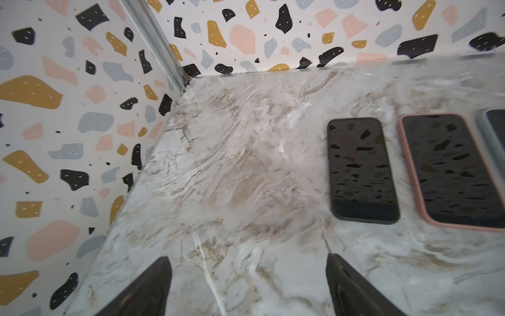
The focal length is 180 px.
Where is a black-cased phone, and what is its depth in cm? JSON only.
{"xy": [362, 169], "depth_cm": 24.5}
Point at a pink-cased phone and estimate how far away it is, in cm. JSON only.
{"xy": [454, 169], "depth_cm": 21.4}
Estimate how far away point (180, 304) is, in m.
0.223
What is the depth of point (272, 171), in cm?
28.1
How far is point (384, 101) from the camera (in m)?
0.294
